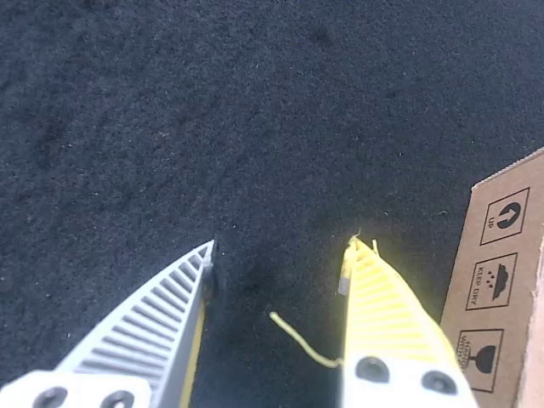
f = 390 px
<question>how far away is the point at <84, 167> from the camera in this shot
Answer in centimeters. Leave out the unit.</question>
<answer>16.7</answer>
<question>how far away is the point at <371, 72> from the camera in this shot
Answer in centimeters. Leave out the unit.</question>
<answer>21.7</answer>
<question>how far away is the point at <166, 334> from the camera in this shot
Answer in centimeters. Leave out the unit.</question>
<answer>9.1</answer>
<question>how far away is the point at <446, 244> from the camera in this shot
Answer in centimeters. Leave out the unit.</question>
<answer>18.6</answer>
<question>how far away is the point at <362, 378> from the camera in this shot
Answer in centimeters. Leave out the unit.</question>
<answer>7.7</answer>
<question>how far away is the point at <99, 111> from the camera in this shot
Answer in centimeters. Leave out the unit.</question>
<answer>17.7</answer>
